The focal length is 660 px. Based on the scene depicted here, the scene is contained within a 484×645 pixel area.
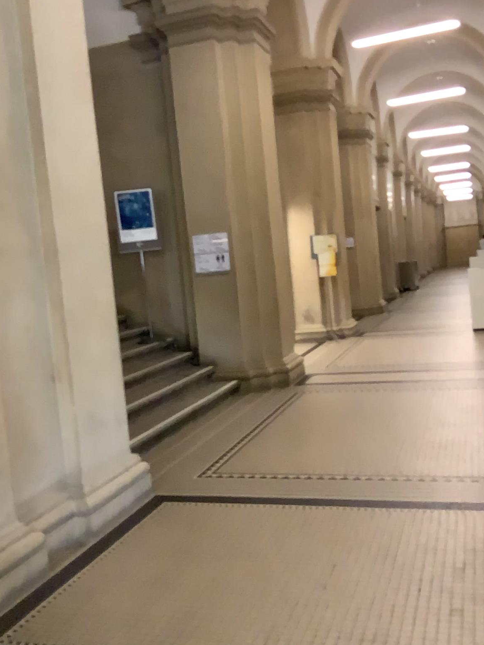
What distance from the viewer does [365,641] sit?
8.13 feet

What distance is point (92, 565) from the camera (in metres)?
3.37

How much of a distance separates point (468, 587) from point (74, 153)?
3.07 m

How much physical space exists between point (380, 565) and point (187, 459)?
6.89 ft

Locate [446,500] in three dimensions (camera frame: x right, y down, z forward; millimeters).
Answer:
(1156, 1004, 3743)

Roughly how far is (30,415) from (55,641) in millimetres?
1177

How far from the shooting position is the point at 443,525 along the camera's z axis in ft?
11.3

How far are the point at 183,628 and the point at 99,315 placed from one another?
192 centimetres

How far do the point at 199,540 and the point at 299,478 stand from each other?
97 centimetres

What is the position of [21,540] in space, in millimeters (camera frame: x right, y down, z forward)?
(-1050, 1038, 3214)

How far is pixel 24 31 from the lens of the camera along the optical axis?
358 centimetres

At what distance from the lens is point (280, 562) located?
10.5 feet

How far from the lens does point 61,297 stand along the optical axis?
3.81 meters

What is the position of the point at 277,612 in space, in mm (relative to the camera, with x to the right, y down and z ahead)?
(147, 1192, 2755)

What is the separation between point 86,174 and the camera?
396 cm

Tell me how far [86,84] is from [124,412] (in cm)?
207

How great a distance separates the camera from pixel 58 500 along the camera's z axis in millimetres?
3626

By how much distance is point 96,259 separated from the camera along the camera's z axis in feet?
13.1
